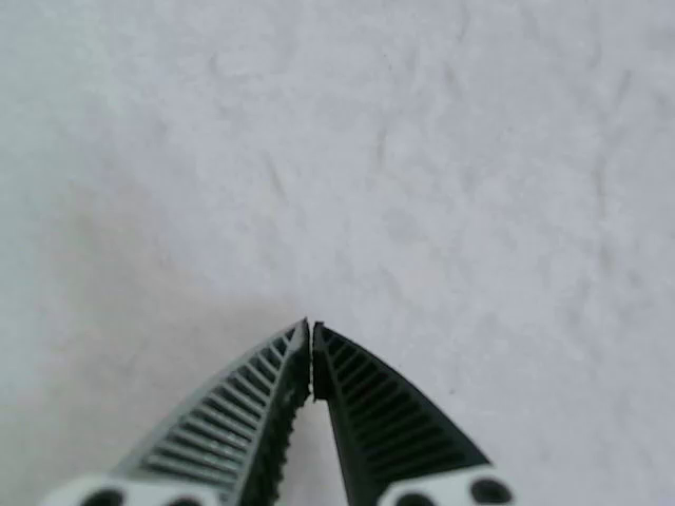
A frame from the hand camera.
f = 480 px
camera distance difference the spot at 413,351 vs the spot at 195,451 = 2.0 inches.
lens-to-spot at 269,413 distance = 3.7 inches.
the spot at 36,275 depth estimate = 6.6 inches.
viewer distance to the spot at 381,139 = 5.9 inches.
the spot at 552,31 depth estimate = 5.6 inches.
